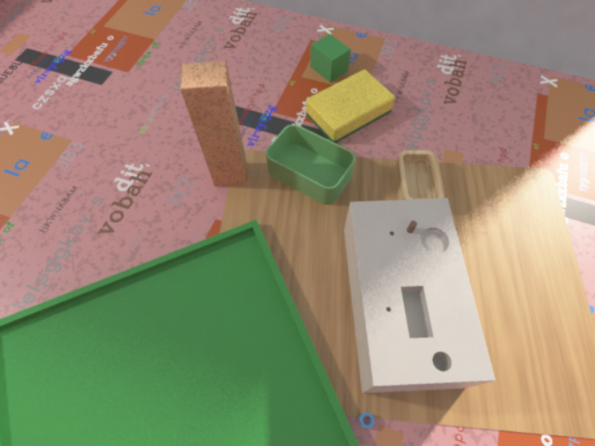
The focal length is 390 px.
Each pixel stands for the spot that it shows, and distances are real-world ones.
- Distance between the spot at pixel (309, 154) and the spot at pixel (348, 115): 7.3cm
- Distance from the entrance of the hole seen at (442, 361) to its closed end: 1.7cm
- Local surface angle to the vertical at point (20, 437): 90 degrees
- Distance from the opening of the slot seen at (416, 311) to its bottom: 1.7cm
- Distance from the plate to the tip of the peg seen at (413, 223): 1.5cm
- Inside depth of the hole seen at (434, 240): 0.4cm
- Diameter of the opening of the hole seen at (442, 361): 1.7cm
